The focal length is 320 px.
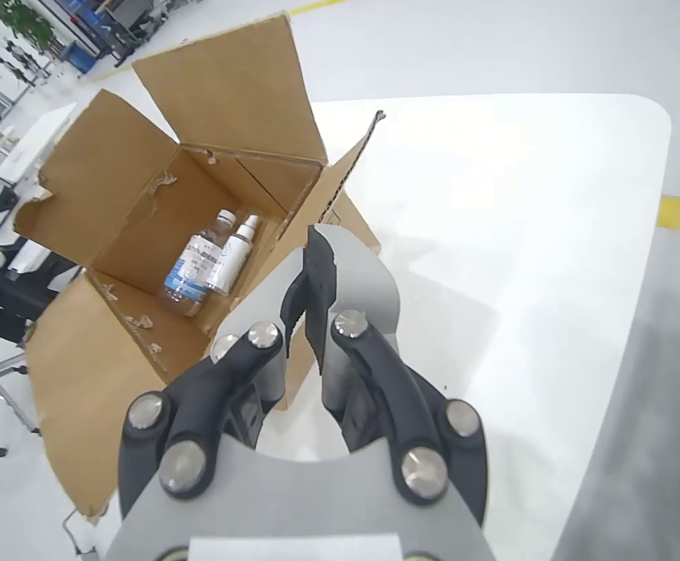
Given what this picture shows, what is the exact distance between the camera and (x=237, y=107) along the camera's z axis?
29.5 centimetres

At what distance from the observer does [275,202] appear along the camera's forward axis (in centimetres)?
46.0

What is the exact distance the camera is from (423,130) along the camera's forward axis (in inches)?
18.20

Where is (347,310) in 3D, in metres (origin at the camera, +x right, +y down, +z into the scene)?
(0.001, 0.008, 0.088)

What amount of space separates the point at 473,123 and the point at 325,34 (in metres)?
2.078

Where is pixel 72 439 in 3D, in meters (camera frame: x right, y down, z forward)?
(-0.240, 0.144, 0.266)

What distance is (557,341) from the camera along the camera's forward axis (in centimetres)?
30.2

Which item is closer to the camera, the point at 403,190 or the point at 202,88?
the point at 202,88

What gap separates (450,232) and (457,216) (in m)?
0.023

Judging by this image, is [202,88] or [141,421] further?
[202,88]

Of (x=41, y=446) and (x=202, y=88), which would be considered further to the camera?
(x=41, y=446)

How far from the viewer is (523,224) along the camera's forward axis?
354 millimetres

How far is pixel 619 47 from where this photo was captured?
1.058 meters

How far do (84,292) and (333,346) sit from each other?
17.29 inches

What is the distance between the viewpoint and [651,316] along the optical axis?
29.2 cm

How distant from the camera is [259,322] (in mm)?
91

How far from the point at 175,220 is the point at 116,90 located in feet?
14.497
